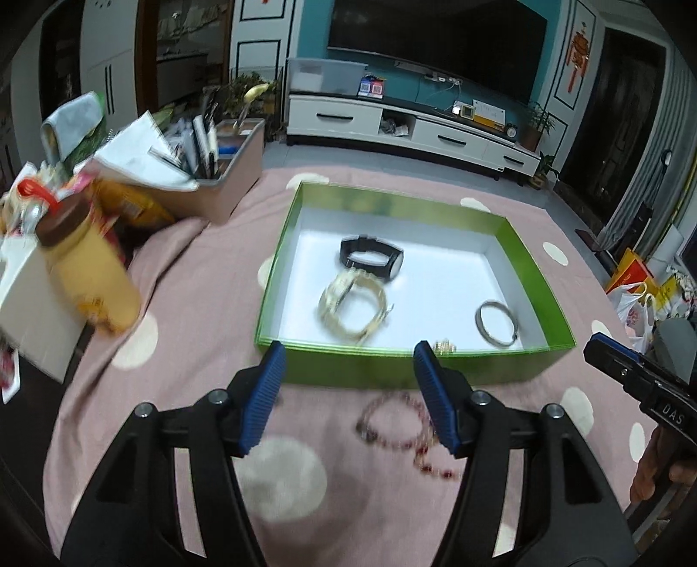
Operator: Is distance camera to the point at (257, 233) smaller than 70 centimetres? Answer yes or no.
Robot: yes
Operator: Let me know the depth of the point at (207, 315). [cm] Round it.
Robot: 24
Operator: distance from the point at (441, 488) to the point at (257, 233) (cm)? Round it.
Robot: 34
Operator: So how far away from us is the point at (221, 265) in this picture (cm)? Round it.
Robot: 28
Operator: Between the point at (226, 225) and the point at (248, 55), which is further from where the shot was taken?
Robot: point at (248, 55)
